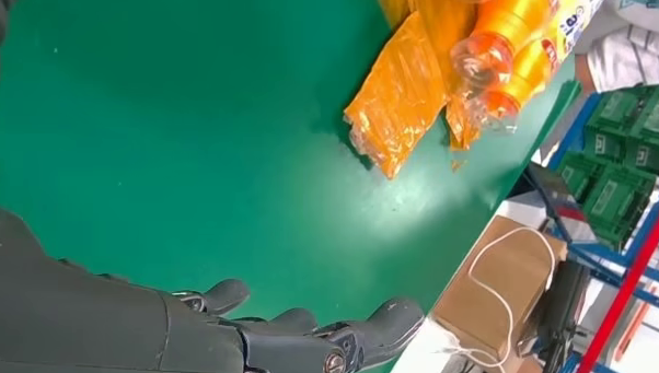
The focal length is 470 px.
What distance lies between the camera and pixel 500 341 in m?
0.697

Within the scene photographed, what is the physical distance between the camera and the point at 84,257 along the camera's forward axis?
0.289 m

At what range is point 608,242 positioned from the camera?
230.4 cm

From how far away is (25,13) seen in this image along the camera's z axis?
227 millimetres

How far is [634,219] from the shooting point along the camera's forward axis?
2305 mm
